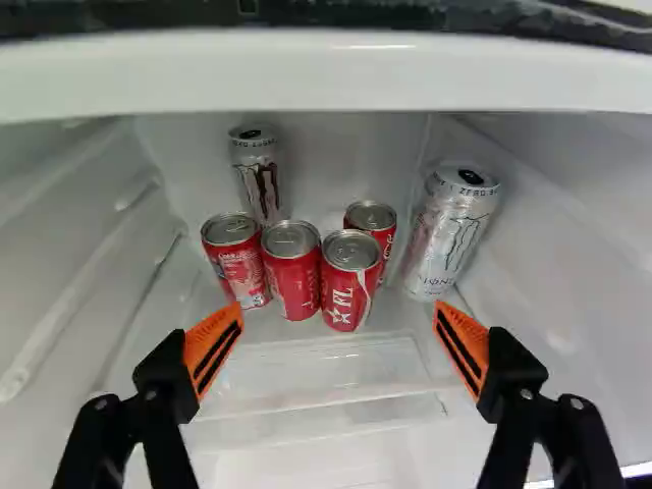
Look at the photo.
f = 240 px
Compared with 140 millimeters, is the taller silver can located at (449, 231) narrower? Write 1 for yes and 0 for no.
Answer: 1
Express, in the camera's frame, the shift needed to bring the taller silver can located at (449, 231) to the location of the slim silver can located at (257, 176): left/right, up/down, forward/back. [mm] Count left and up and forward as positive.
Answer: (195, 68, 51)
